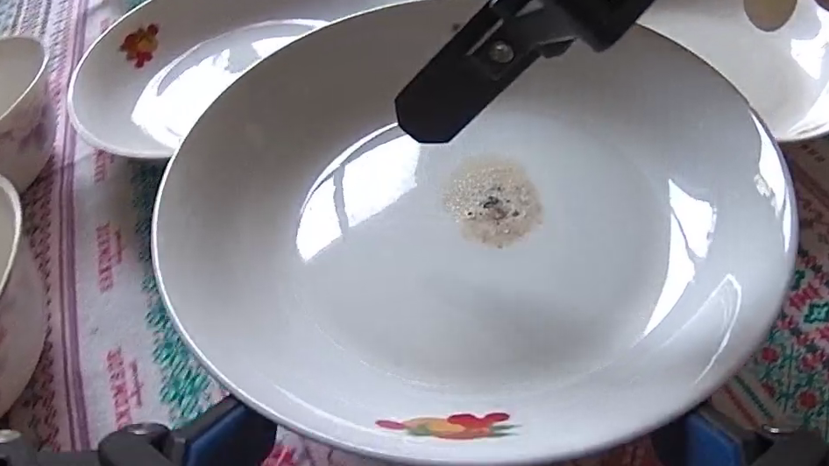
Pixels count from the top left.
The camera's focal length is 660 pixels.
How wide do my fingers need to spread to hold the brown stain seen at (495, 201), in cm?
I'd say 2.6 cm.
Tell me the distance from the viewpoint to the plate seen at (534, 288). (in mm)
That's 177 mm.
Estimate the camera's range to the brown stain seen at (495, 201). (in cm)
Approximately 19.5 cm.
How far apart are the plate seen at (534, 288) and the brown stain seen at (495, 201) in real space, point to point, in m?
Estimated: 0.032 m.
